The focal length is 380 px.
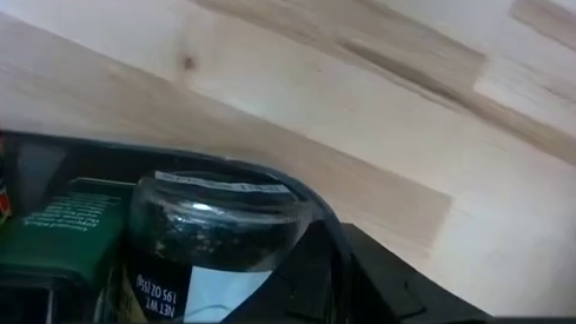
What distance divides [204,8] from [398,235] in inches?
4.82

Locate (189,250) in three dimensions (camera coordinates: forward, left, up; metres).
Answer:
(0.113, 0.029, -0.026)

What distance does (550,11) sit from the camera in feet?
0.494

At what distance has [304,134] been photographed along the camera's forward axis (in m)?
0.159

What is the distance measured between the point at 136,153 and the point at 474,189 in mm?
143

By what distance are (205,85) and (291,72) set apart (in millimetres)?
35

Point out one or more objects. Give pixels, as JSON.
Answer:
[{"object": "green tin", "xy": [60, 222]}, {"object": "glass jar", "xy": [213, 246]}]

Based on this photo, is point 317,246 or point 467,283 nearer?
point 317,246

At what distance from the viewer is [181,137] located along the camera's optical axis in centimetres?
16.0

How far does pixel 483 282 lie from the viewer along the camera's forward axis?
16.8 centimetres

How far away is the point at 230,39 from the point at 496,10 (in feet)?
0.348

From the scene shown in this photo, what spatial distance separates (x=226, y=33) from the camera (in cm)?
15.4

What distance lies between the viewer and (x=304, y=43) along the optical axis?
15.4 cm

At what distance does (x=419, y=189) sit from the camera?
6.39 inches

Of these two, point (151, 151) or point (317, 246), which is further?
point (151, 151)

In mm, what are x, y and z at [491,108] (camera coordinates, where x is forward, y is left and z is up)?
(157, -85, 22)

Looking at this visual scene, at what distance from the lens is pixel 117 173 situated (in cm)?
16.2
